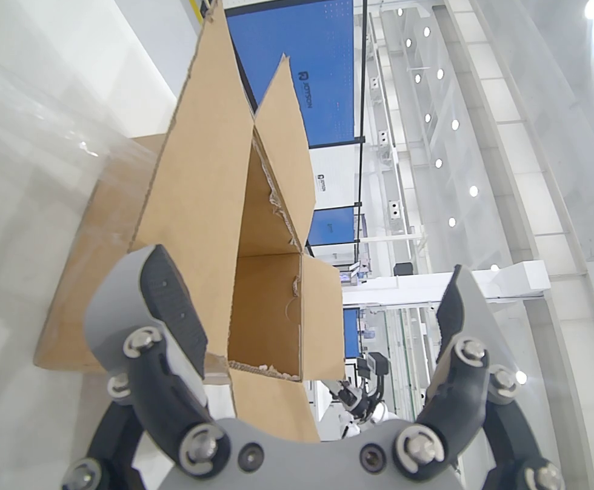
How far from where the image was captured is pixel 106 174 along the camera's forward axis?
0.312 metres

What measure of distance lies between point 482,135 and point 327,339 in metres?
8.054

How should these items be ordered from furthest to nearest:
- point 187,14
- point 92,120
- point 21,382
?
point 187,14
point 92,120
point 21,382

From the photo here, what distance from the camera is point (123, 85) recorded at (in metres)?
0.347

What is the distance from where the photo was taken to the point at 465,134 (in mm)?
6985

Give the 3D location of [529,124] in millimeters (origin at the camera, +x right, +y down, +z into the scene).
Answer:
(5050, -2646, 5902)

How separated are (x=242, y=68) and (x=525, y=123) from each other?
21.516 feet

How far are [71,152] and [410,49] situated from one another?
10424 mm

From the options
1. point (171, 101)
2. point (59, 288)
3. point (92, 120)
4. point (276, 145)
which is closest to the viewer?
point (59, 288)

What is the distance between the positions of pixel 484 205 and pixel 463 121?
2.255 meters

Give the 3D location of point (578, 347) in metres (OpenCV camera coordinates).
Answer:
(4.865, 1.786, 4.448)

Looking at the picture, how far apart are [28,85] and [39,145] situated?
48 mm

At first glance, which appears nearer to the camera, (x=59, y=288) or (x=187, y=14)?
(x=59, y=288)

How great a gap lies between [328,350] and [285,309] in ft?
0.373

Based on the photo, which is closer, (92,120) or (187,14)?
(92,120)

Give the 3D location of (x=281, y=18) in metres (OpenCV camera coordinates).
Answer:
(-0.119, -1.671, 2.127)

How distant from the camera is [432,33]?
7.758 metres

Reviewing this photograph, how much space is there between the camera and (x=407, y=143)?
779.4 centimetres

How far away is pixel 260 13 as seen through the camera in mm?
2101

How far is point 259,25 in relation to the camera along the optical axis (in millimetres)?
2181

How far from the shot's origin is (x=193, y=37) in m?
1.894

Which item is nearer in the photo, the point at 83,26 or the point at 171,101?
the point at 83,26

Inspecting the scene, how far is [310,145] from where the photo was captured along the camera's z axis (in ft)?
10.808
